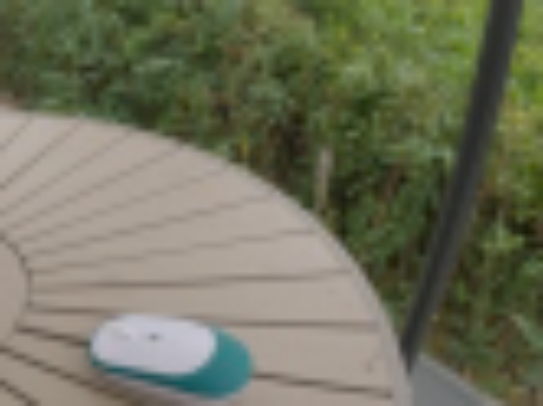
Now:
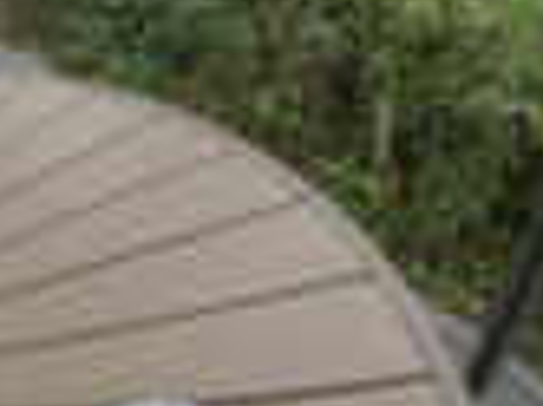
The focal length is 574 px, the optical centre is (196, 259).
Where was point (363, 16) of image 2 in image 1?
[307, 78]
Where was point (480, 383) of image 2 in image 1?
[405, 366]
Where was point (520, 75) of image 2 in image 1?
[438, 126]
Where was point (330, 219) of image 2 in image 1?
[289, 205]
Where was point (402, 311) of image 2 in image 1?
[332, 247]
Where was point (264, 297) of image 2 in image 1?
[256, 239]
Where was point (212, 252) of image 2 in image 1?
[225, 219]
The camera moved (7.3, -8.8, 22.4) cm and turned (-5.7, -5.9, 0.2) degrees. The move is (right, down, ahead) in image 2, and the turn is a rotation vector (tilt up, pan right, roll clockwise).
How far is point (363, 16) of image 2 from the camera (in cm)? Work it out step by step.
Match in image 1: (307, 78)
Lens distortion: too large to triangulate
Depth by eye ≈ 151.3 cm
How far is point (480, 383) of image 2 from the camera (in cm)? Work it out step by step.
Match in image 1: (405, 366)
Lens distortion: too large to triangulate
Depth by eye ≈ 79.6 cm
